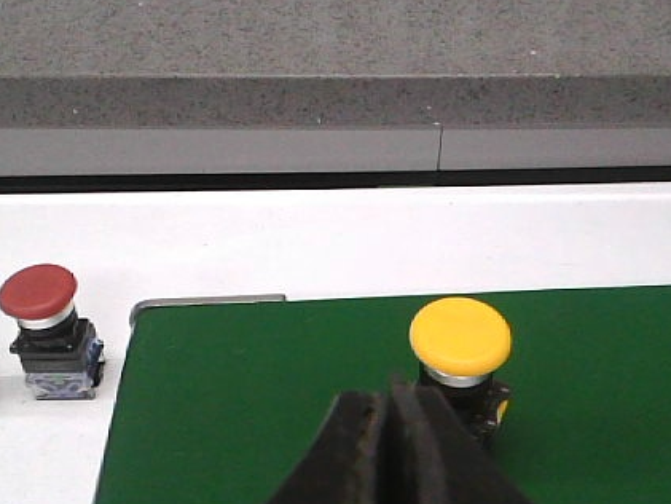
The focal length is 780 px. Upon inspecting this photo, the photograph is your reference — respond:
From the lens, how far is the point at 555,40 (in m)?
0.566

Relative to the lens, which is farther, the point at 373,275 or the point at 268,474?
the point at 373,275

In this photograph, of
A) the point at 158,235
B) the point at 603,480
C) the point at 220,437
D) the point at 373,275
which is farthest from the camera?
the point at 158,235

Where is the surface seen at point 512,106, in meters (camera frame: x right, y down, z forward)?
(0.125, -0.103, 0.546)

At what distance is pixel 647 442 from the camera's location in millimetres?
338

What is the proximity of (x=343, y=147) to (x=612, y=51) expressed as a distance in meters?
0.205

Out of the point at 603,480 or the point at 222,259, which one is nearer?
the point at 603,480

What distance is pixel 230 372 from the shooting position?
0.378 m

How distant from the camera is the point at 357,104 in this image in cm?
54.8

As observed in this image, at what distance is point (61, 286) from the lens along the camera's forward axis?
1.378 feet

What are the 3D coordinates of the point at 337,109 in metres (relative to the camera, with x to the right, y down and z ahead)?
(0.001, -0.100, 0.550)

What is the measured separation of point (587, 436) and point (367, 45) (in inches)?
13.11

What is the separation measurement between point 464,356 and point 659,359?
5.48 inches

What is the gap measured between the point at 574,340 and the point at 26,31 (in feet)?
1.460

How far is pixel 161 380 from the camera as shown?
1.234ft

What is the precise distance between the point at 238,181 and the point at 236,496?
31.9cm

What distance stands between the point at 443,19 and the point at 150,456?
1.313ft

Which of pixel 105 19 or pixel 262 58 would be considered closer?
pixel 262 58

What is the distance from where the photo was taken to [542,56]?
548mm

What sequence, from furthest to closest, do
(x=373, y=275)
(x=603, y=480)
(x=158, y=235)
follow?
(x=158, y=235) → (x=373, y=275) → (x=603, y=480)

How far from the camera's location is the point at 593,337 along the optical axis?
1.268ft

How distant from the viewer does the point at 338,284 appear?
1.705 feet

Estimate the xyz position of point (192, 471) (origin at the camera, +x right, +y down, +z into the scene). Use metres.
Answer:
(-0.061, 0.093, 0.338)
